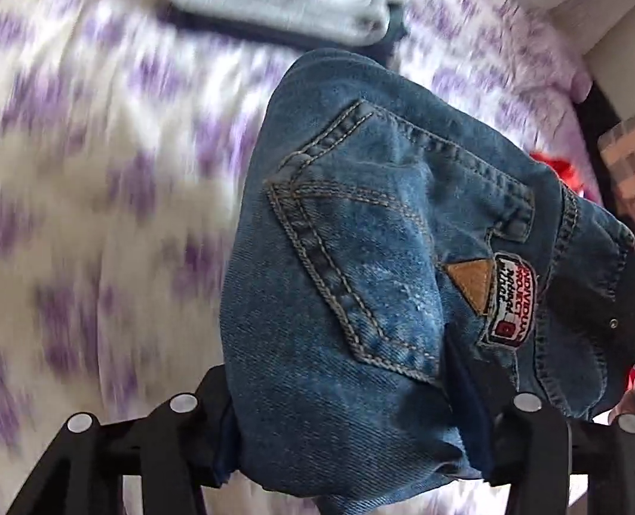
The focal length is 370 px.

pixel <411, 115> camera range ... 132 millimeters
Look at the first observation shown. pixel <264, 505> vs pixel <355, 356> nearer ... Pixel <355, 356>
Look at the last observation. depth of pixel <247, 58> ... 272 millimeters
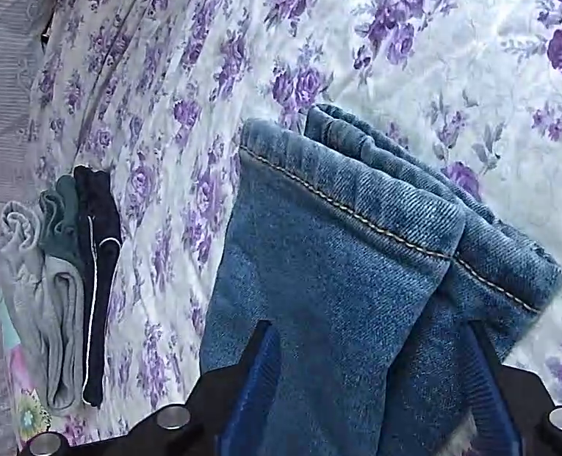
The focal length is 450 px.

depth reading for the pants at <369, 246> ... 140 millimeters
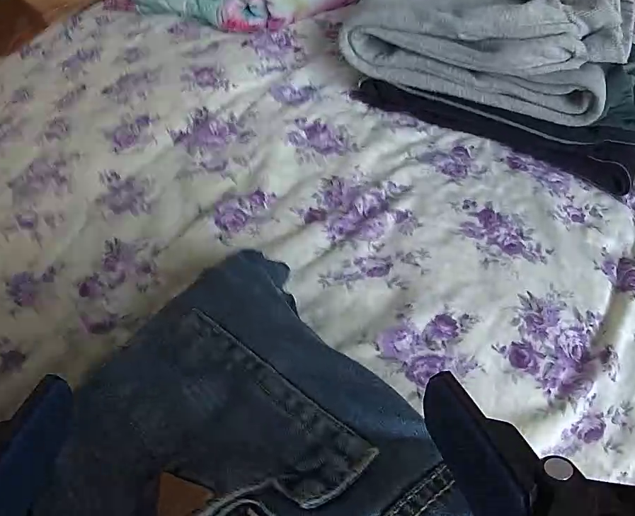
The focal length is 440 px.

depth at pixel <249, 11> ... 471 millimeters
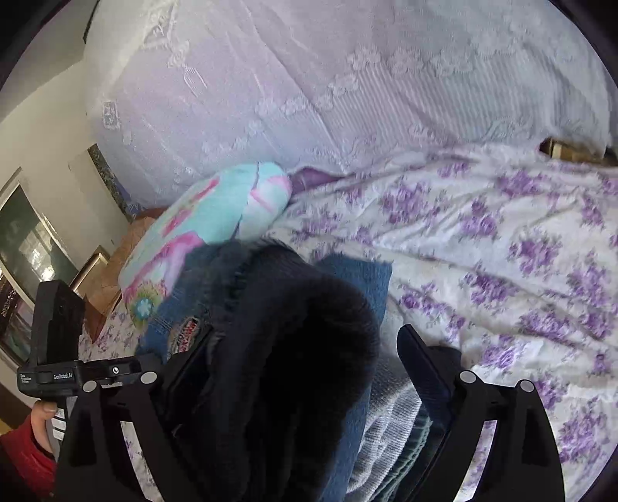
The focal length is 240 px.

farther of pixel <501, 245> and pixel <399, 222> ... Pixel <399, 222>
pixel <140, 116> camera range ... 483 millimeters
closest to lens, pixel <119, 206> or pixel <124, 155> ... Pixel <124, 155>
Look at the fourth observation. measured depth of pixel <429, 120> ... 238 millimeters
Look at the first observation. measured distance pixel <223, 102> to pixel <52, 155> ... 135 millimeters
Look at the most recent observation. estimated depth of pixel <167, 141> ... 542 millimeters
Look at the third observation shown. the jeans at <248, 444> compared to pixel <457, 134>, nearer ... The jeans at <248, 444>
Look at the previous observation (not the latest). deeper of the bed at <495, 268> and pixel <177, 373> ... The bed at <495, 268>
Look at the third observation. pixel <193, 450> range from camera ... 140 millimeters
